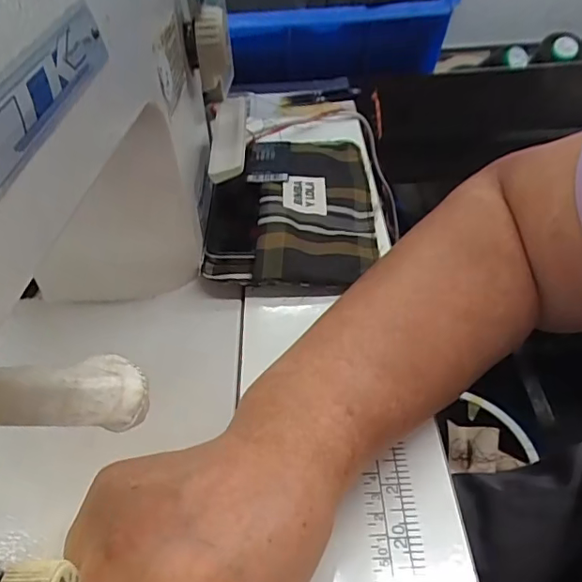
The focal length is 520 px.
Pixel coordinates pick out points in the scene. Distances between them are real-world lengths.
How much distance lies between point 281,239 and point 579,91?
2.282ft

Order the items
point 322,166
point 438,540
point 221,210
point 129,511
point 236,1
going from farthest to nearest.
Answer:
1. point 236,1
2. point 322,166
3. point 221,210
4. point 438,540
5. point 129,511

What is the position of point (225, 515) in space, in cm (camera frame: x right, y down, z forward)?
(-2.3, 7.9, 18.3)

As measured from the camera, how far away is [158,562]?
0.163 meters

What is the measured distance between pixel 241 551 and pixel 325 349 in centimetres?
9.8

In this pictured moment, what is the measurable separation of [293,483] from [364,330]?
8.4 centimetres

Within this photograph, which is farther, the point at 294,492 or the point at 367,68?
the point at 367,68

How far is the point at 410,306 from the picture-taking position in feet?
0.863

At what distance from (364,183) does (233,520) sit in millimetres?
328

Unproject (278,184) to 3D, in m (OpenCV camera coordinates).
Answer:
(-0.010, -0.085, 0.419)

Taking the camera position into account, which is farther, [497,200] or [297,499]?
[497,200]

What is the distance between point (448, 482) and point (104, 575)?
0.160 metres

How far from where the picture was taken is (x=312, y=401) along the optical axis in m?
0.222

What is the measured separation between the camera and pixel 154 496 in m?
0.189

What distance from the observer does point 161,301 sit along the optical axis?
1.167 ft

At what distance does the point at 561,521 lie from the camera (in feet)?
1.265

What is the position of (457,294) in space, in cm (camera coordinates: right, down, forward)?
(8.6, 0.2, 27.0)

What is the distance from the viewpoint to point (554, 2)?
85.8 centimetres

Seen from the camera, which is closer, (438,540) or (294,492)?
(294,492)

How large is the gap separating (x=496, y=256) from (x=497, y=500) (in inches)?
9.21

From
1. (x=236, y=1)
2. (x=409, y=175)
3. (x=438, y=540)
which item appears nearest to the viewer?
(x=438, y=540)

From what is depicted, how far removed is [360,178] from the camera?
17.89 inches

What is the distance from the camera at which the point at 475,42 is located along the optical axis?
73.9 centimetres
